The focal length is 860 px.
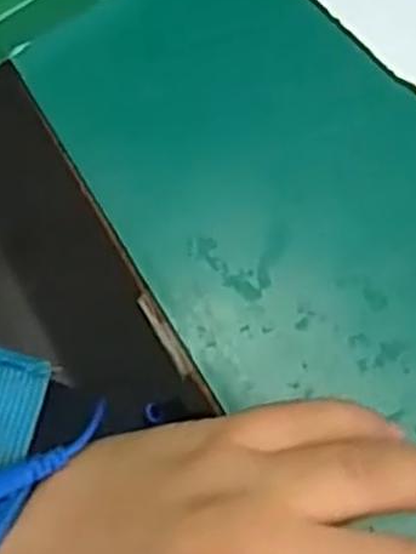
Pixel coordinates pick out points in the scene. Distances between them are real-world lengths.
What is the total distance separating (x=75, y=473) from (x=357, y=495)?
7.2 cm

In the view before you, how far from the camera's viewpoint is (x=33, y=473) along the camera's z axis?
0.728 feet

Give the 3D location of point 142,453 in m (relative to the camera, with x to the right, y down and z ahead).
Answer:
(-0.017, 0.046, 0.235)

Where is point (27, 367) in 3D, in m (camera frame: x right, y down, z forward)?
(-0.047, 0.023, 0.228)

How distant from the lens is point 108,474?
8.99 inches

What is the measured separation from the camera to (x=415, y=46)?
0.288 m

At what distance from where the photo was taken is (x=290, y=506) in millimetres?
217

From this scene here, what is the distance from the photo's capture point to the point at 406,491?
0.732ft

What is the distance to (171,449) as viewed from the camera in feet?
0.769

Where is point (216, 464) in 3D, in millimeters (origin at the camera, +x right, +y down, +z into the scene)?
(2, 48, 227)

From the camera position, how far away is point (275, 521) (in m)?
0.214

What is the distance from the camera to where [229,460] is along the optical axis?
228 millimetres

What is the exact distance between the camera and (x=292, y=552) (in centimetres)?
21.1
